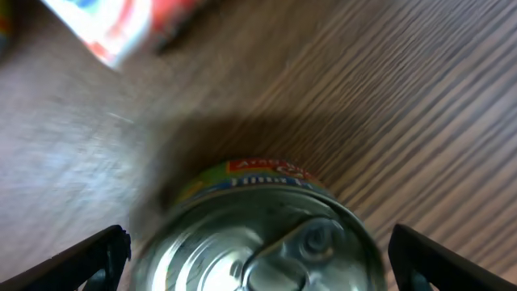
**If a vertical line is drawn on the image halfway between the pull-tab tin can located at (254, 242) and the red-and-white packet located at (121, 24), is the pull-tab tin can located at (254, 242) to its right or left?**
Right.

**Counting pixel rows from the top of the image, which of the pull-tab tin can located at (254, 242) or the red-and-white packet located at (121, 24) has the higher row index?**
The pull-tab tin can.

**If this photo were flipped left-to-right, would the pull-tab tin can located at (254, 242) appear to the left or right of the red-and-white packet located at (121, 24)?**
Left.

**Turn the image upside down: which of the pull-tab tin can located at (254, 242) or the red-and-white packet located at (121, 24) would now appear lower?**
The red-and-white packet.

